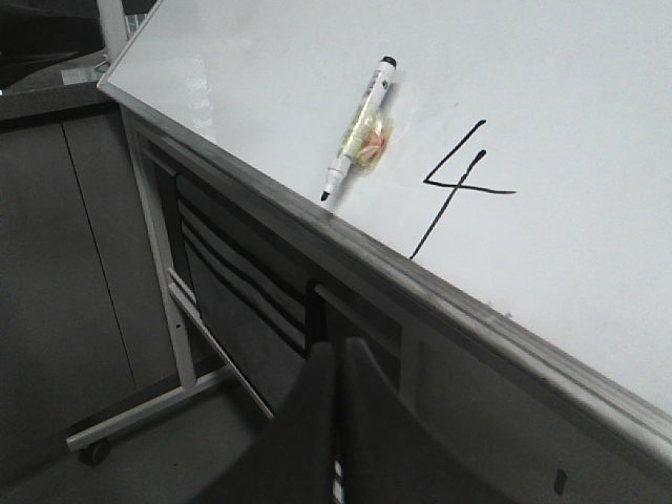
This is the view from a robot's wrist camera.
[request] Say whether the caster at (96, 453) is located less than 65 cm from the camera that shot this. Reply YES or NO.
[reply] NO
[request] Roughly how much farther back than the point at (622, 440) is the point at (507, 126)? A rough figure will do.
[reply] ~11 cm
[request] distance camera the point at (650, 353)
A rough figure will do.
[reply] ~25 cm
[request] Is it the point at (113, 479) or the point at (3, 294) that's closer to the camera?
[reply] The point at (3, 294)
